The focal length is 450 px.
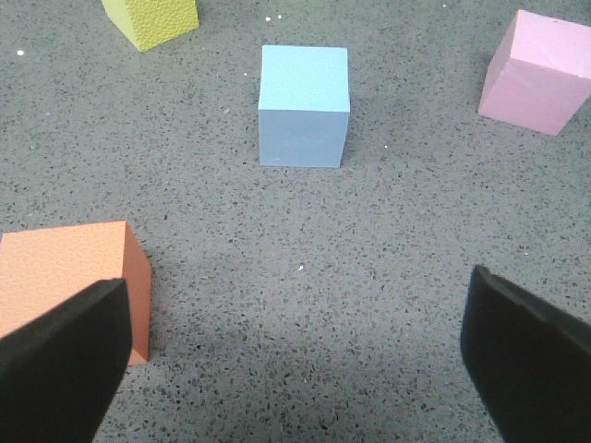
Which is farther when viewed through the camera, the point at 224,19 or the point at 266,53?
the point at 224,19

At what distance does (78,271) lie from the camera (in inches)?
8.73

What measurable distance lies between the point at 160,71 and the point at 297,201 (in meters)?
0.17

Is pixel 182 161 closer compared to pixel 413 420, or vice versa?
pixel 413 420

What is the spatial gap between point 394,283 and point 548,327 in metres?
0.22

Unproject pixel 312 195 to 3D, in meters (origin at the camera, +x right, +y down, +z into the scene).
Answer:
(0.012, -0.004, 0.324)

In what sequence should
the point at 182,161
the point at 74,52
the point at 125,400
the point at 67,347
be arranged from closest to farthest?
the point at 67,347 < the point at 125,400 < the point at 182,161 < the point at 74,52

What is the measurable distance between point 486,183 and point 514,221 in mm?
35

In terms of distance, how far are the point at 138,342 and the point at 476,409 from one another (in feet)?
0.62

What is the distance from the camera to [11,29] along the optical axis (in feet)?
1.32

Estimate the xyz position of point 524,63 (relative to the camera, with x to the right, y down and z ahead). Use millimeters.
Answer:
(160, -97, 321)

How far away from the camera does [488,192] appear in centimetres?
33.1

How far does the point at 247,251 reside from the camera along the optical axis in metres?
0.30

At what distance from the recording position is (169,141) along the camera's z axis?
34.4 centimetres

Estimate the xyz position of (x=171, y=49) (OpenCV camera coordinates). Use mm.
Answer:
(-109, -132, 398)

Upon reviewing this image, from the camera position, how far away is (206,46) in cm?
40.2

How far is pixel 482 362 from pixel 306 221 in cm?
22.3

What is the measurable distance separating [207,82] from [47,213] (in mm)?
159

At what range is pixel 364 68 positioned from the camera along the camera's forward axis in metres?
0.40

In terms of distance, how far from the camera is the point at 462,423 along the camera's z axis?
249 mm

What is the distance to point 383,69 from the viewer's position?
0.40m

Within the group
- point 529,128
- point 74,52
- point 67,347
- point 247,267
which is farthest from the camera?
point 74,52

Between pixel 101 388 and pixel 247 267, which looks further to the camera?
pixel 247 267
